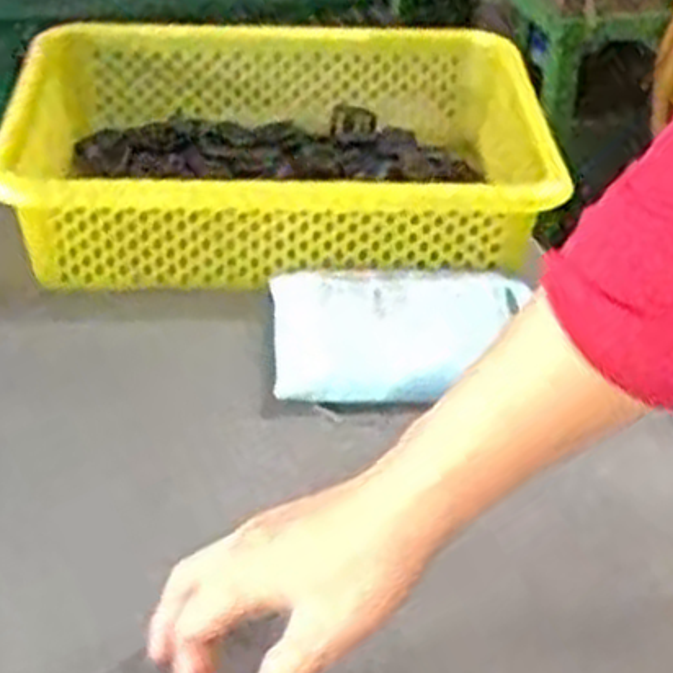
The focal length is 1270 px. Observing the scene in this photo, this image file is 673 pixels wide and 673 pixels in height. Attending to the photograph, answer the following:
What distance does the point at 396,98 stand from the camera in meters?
0.97

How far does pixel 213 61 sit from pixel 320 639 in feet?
1.93

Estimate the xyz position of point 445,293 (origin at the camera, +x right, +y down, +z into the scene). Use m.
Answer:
(0.066, -0.026, 0.769)

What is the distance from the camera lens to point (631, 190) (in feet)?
1.43

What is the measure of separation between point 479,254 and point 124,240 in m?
0.22

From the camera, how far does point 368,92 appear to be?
3.185ft

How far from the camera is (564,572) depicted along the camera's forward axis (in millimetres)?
634

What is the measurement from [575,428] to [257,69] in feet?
1.90

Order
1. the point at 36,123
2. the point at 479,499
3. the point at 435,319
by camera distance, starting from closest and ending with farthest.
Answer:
the point at 479,499 < the point at 435,319 < the point at 36,123

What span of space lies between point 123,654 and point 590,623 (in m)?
0.22

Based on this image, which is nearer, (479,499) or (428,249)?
(479,499)

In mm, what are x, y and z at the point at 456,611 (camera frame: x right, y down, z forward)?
(57, 131, 608)

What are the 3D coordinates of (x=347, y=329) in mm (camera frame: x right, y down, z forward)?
(6, -4, 744)

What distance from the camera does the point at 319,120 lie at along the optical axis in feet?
3.18

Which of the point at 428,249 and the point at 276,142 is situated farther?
the point at 276,142

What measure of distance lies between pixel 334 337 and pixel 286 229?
3.20 inches

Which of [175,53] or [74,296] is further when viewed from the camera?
[175,53]

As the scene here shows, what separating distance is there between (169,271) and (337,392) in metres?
0.15

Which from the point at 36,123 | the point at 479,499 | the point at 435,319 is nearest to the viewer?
the point at 479,499

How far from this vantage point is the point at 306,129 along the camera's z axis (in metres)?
0.97

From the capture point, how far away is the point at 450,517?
47.2 cm

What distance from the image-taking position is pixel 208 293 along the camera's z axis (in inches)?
31.88

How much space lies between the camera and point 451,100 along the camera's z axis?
0.97 metres
